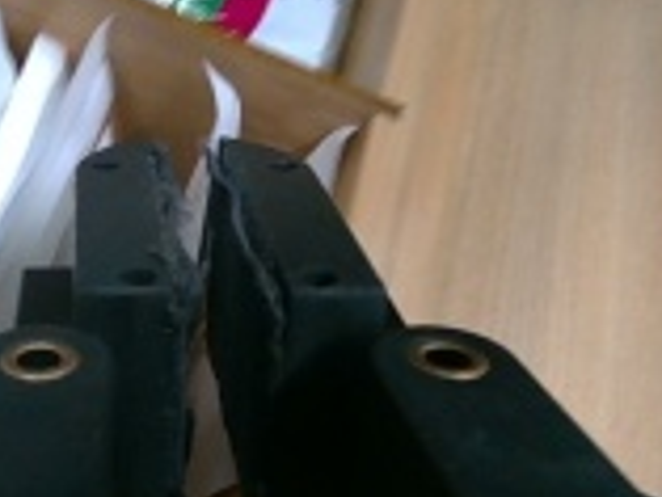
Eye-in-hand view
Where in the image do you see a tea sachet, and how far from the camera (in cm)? (221, 120), 12.5 centimeters
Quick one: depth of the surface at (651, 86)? 28.3 centimeters
